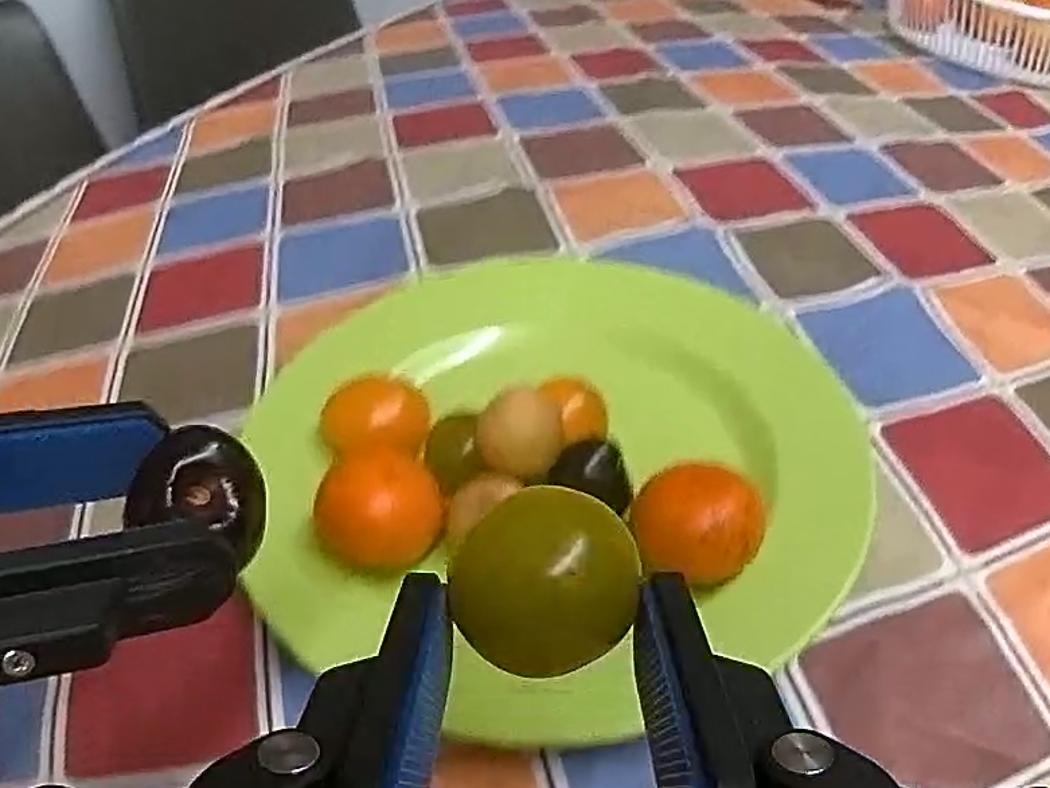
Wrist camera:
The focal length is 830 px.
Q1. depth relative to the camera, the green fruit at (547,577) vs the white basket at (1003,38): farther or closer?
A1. closer

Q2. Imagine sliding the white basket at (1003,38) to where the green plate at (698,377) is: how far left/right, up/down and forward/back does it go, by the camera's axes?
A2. left: 35.6 centimeters, then down: 30.4 centimeters, then back: 30.5 centimeters

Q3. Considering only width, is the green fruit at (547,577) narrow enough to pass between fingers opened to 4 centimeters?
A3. yes

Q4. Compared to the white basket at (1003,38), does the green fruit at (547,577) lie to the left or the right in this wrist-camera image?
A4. left

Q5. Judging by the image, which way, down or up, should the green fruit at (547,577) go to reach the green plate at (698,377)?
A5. up

